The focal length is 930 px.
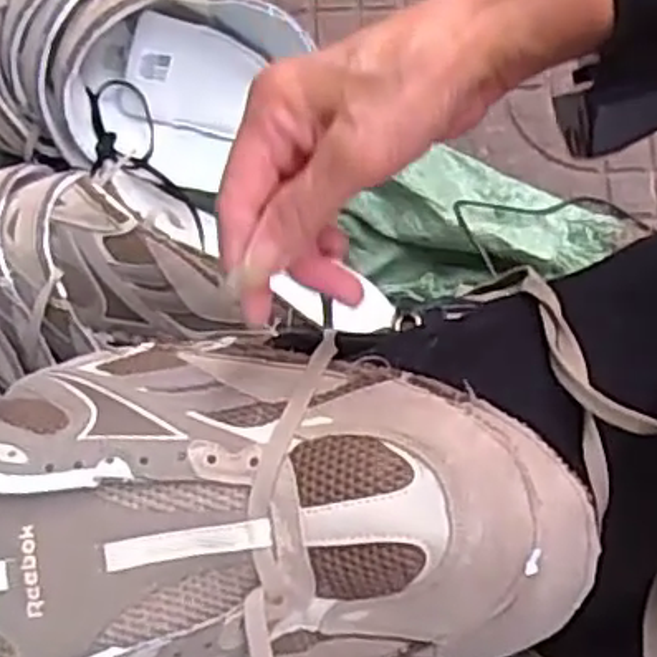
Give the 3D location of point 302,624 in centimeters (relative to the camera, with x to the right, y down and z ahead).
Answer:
(-1.1, 11.5, 36.4)

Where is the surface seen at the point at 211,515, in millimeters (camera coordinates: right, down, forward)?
(-45, 71, 355)

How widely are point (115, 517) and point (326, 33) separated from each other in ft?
1.951

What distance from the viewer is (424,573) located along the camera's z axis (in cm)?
34.0

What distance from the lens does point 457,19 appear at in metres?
0.333

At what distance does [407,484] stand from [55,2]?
0.488 meters

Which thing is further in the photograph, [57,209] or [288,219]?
[57,209]

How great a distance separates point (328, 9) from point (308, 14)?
20 mm

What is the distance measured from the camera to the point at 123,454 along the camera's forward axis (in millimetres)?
358

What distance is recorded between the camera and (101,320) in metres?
0.655

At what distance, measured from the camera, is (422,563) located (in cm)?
34.0

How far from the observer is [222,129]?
2.470ft

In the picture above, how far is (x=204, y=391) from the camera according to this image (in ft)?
1.276

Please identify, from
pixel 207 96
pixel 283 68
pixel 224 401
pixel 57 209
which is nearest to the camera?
pixel 283 68

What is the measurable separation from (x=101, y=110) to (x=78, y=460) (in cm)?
44.3

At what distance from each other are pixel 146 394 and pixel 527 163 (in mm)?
514

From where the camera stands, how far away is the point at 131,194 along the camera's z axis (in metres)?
0.747

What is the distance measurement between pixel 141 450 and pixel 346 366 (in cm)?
9.4

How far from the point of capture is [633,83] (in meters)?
0.367

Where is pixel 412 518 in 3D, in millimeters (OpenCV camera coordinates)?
(30, 68, 337)

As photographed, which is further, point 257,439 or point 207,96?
point 207,96

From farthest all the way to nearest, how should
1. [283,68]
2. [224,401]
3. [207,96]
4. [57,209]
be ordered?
[207,96], [57,209], [224,401], [283,68]
